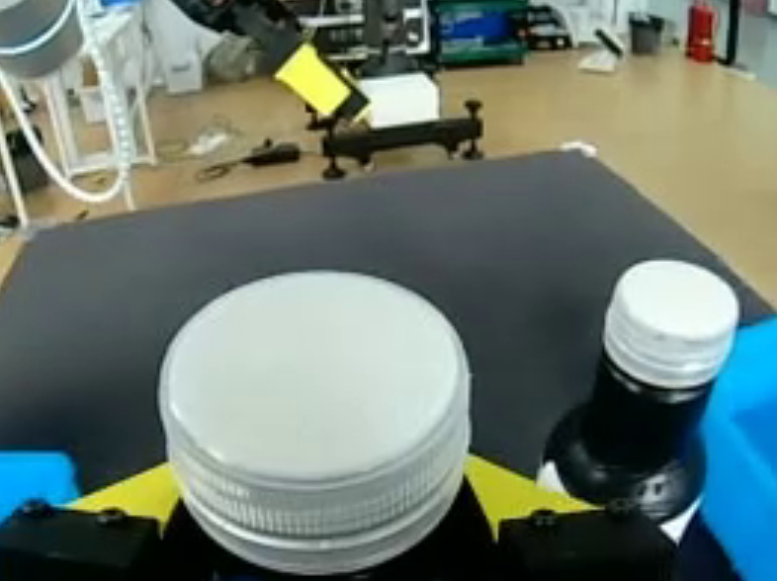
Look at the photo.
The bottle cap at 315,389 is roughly 40 millimetres across.
